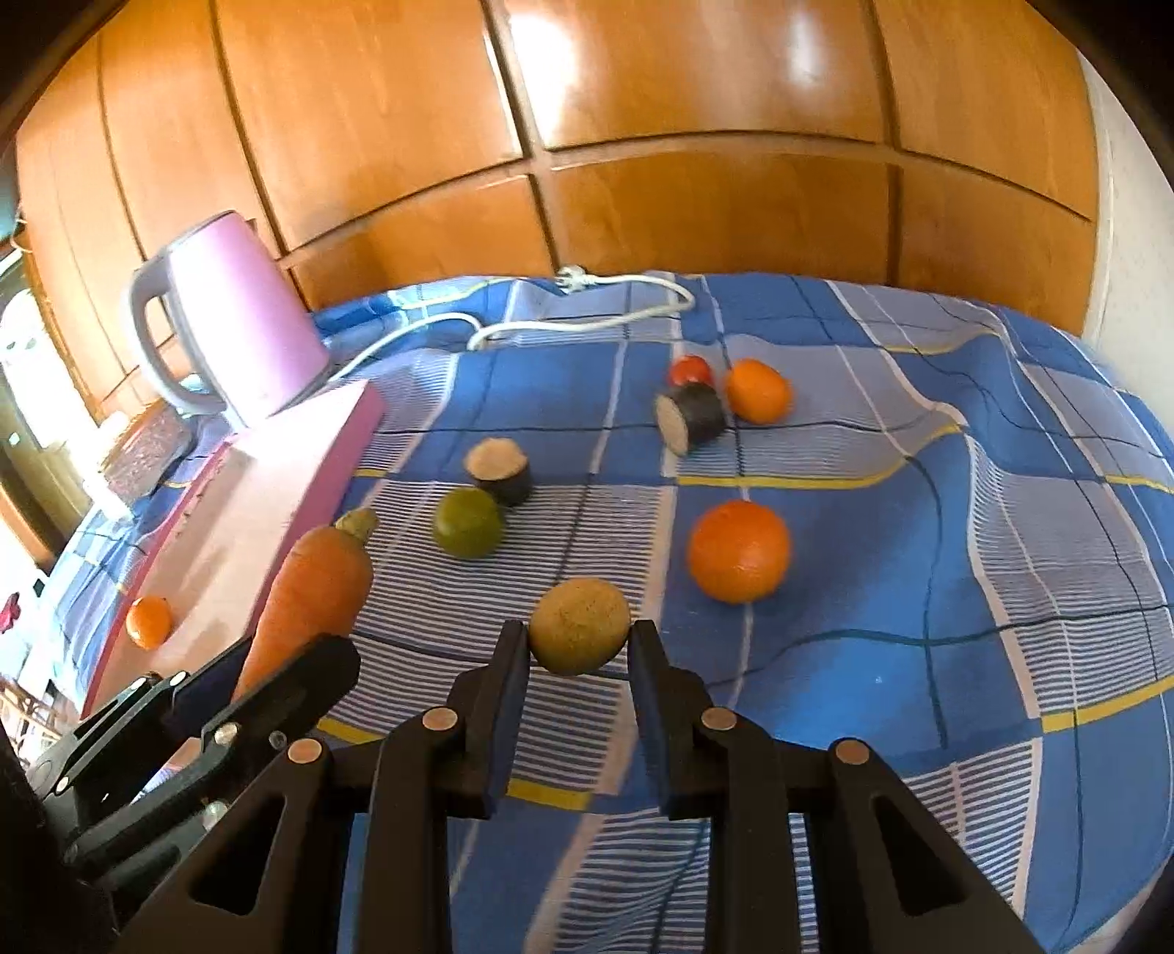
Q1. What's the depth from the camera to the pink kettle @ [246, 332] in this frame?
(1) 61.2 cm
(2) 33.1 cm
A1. (2) 33.1 cm

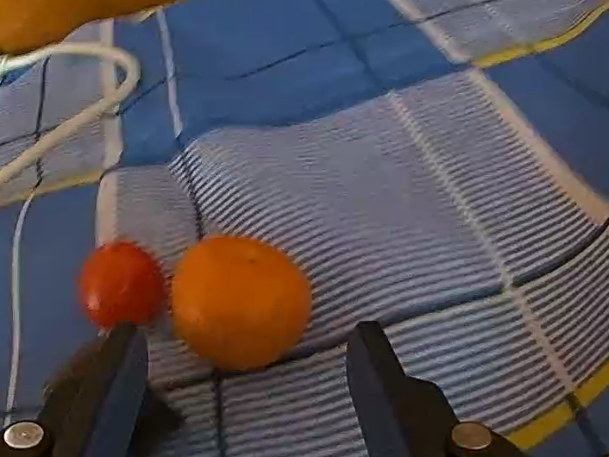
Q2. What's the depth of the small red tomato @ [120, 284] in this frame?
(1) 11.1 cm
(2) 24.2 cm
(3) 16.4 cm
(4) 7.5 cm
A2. (3) 16.4 cm

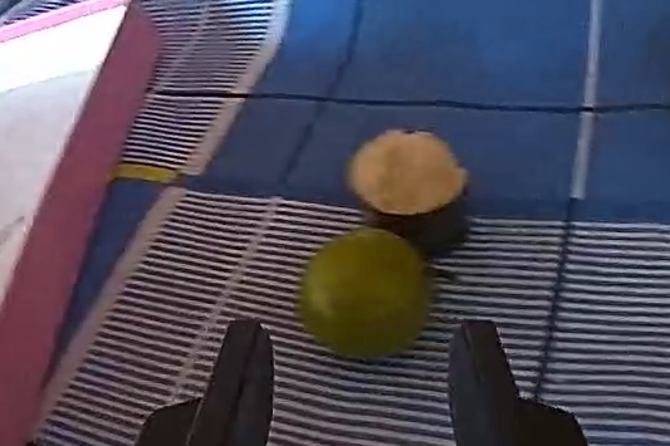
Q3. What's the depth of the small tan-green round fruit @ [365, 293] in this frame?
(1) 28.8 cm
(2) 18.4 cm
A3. (2) 18.4 cm

